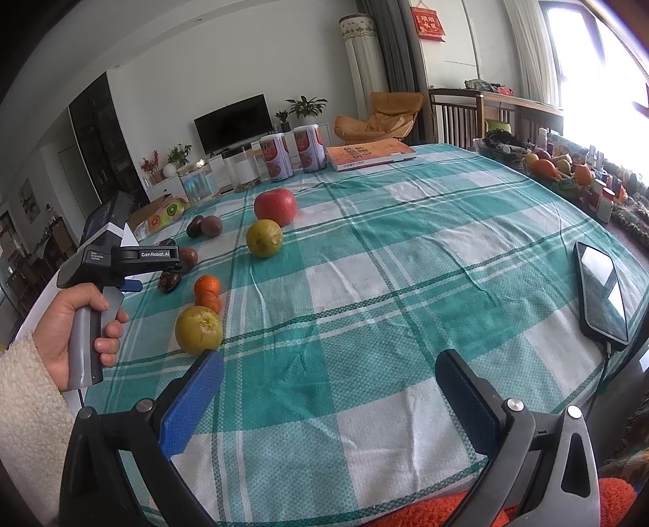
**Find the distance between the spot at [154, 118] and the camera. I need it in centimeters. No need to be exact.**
It's 202 centimeters away.

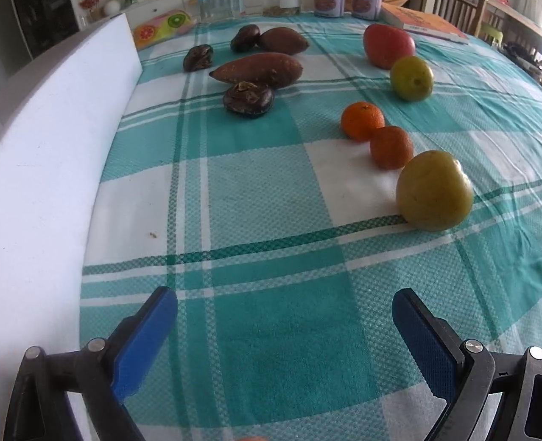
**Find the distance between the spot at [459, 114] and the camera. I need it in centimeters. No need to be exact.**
It's 22 centimeters away.

